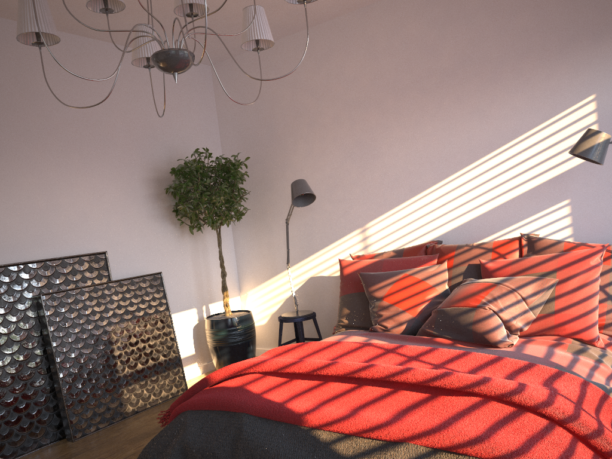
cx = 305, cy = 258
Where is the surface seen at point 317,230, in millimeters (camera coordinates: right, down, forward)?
(104, -252, 4719)

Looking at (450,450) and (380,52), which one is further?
(380,52)

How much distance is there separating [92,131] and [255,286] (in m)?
2.05

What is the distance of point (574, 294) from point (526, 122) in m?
1.33

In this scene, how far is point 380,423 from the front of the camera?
6.52ft

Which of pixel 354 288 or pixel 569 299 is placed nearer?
pixel 569 299

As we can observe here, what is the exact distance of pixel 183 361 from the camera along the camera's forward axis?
4731mm

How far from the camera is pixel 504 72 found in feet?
12.0

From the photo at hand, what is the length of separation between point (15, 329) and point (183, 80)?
8.75 feet

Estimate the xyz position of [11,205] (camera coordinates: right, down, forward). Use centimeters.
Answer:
(-201, -36, 361)

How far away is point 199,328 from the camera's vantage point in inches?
193

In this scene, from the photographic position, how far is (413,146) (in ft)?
13.4

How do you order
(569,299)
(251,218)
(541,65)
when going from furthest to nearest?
1. (251,218)
2. (541,65)
3. (569,299)

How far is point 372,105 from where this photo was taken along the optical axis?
4.26 m

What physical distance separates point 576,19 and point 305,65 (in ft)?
6.94

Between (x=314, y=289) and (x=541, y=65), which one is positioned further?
(x=314, y=289)

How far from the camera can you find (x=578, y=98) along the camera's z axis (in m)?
3.41

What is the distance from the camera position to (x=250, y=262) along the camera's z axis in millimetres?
5237

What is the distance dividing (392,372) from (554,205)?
2.09 meters

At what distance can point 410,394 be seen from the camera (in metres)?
2.15

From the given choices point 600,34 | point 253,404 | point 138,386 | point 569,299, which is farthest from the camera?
point 138,386

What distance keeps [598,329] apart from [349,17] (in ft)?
9.74

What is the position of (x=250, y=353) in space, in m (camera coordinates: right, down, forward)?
(-0.49, 0.83, 4.61)
